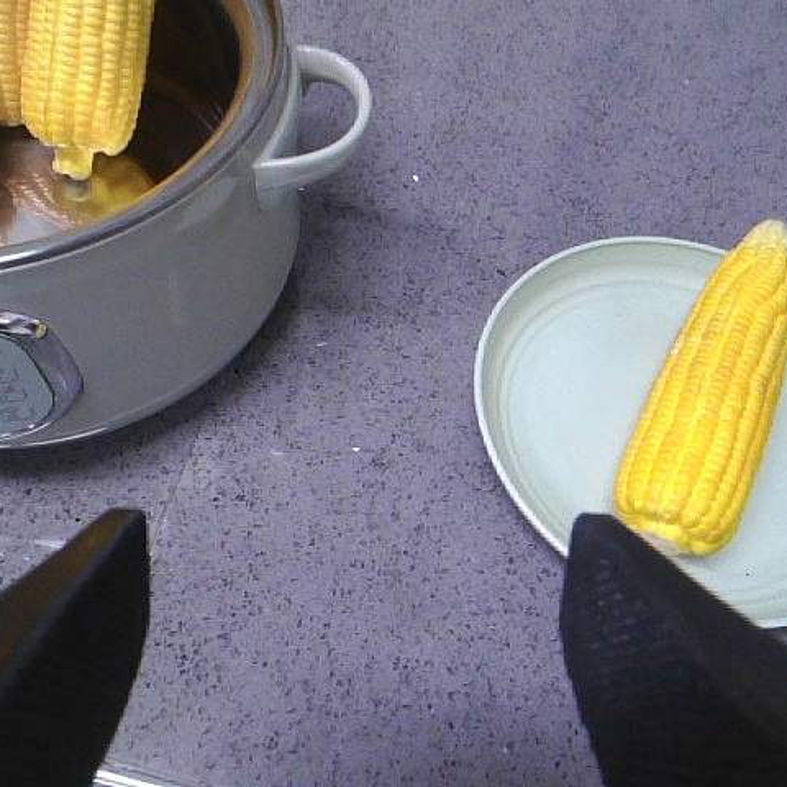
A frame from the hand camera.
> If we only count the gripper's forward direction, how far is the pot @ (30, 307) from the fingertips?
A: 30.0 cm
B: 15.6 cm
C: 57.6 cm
B
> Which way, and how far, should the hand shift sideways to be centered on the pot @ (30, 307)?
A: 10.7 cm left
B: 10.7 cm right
A
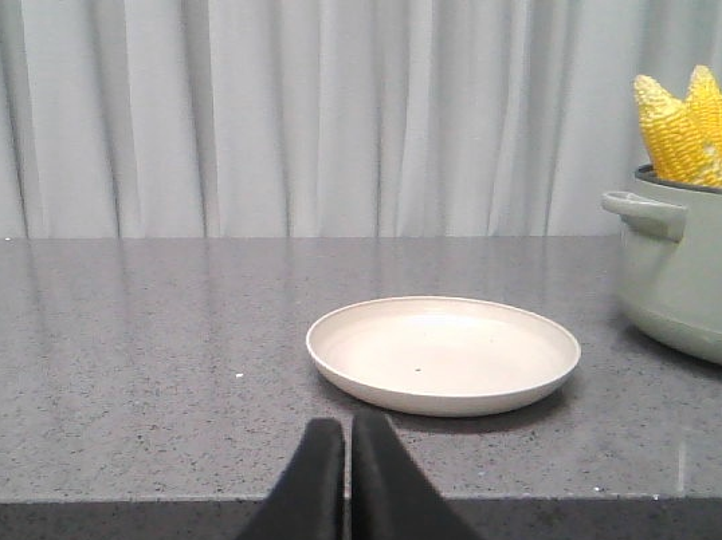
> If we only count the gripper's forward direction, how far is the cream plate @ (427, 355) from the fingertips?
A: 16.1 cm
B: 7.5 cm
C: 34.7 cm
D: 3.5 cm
C
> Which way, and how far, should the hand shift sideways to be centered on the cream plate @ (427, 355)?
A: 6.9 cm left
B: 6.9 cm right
B
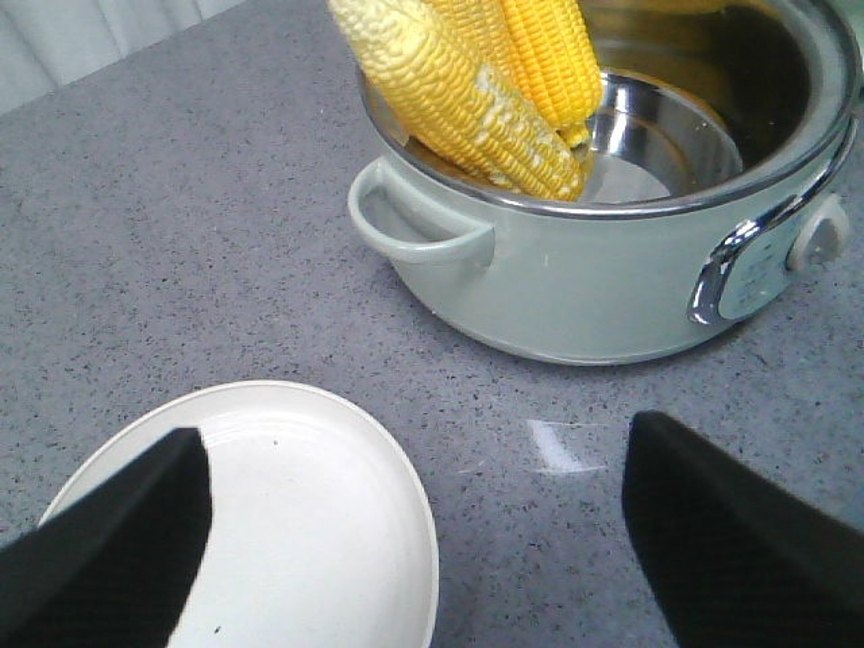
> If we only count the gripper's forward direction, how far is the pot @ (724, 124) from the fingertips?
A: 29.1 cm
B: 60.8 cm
A
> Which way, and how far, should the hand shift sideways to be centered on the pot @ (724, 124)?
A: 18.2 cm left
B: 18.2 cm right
B
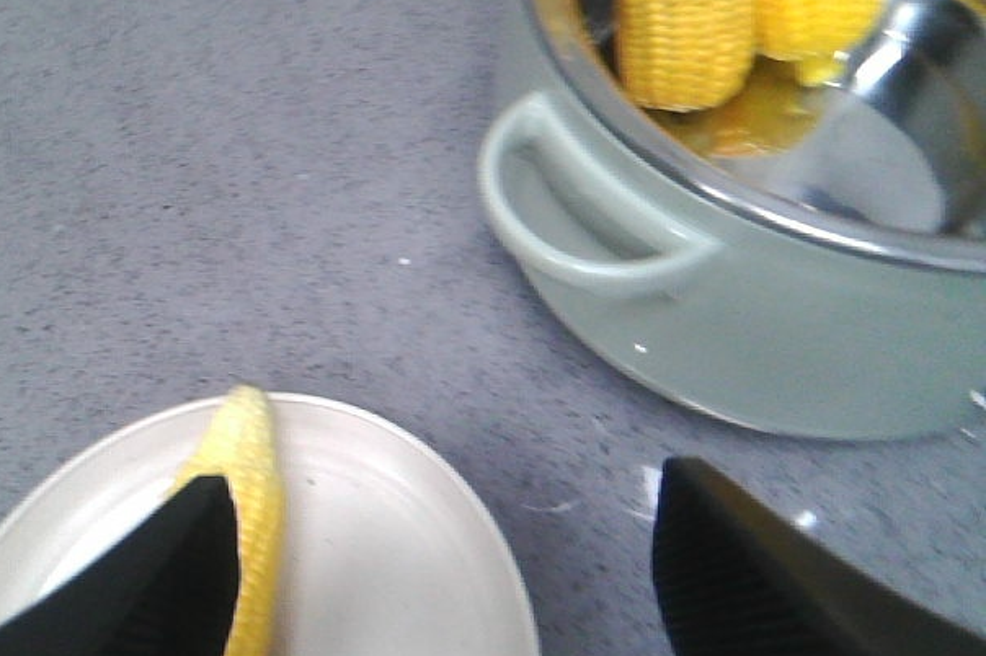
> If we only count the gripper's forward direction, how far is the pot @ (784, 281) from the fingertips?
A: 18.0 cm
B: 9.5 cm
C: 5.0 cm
B
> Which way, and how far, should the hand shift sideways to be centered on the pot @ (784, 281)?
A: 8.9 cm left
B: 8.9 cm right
B
